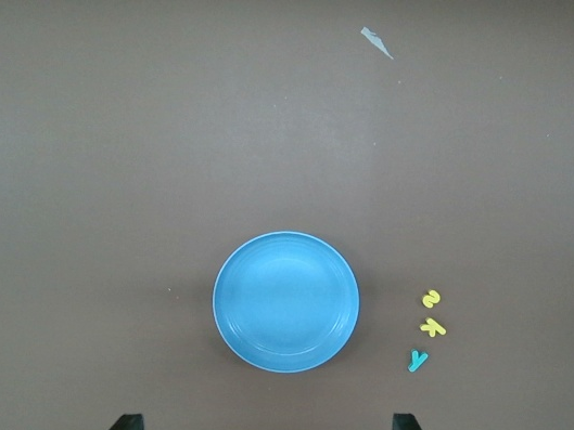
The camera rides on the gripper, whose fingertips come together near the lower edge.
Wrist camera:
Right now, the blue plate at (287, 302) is 425 mm from the gripper tips.
